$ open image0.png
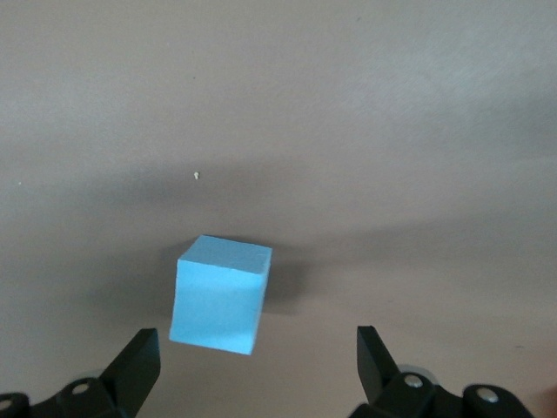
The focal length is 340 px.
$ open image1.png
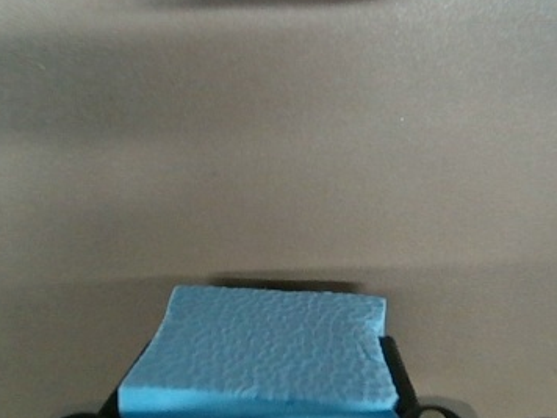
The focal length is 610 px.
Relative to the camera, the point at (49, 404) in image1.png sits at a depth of 0.193m.
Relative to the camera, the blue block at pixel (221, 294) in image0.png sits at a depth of 0.224m.
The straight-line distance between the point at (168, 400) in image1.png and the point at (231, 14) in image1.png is 0.094m.
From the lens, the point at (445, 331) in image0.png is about 0.282m away.
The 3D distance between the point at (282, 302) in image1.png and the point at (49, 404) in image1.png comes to 0.082m.
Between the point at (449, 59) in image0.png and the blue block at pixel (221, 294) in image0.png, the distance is 0.228m.
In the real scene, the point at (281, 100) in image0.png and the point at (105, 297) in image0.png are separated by 0.225m, point to point.
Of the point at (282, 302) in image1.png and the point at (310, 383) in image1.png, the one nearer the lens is the point at (310, 383) in image1.png.
